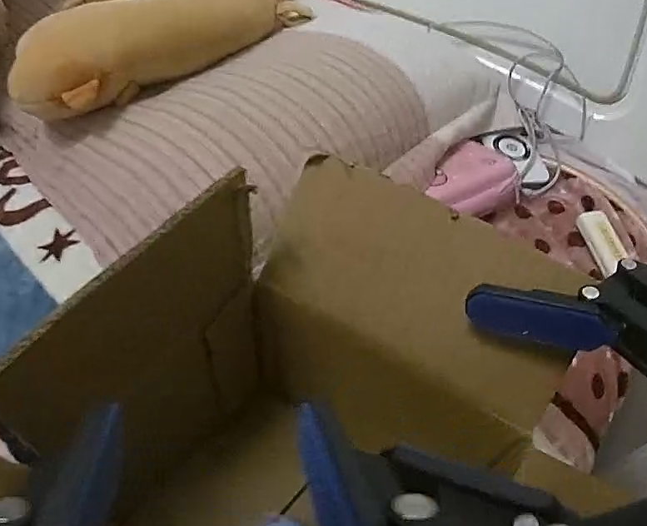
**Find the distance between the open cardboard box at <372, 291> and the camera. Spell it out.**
Nine inches

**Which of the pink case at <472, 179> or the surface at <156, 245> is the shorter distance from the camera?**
The surface at <156, 245>

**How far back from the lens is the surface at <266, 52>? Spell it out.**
Eighteen inches

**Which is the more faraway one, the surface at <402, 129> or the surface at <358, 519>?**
The surface at <402, 129>

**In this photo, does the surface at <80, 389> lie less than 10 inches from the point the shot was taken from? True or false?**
True

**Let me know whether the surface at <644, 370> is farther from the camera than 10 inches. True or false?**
False

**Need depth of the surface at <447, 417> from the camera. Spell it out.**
Nine inches

